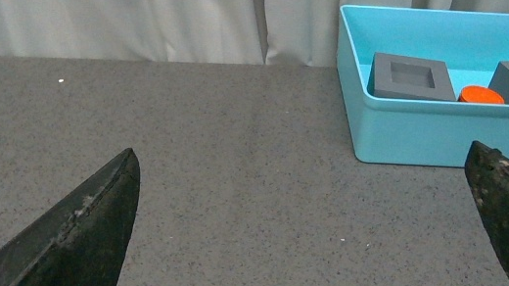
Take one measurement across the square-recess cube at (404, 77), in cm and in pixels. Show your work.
Physical size ≈ 9.5 cm
Edges: (371, 73), (451, 84)
Size in pixels = √((451 − 371)² + (84 − 73)²) = 81 px
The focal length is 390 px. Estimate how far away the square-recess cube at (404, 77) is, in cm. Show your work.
Depth = focal length × physical size ÷ size in pixels = 390 × 9.5 ÷ 81 = 45.7 cm
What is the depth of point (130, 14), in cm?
60.9
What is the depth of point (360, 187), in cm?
43.7
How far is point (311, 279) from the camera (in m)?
0.346
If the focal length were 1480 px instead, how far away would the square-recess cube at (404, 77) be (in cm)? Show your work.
Depth = focal length × physical size ÷ size in pixels = 1480 × 9.5 ÷ 81 = 173.6 cm
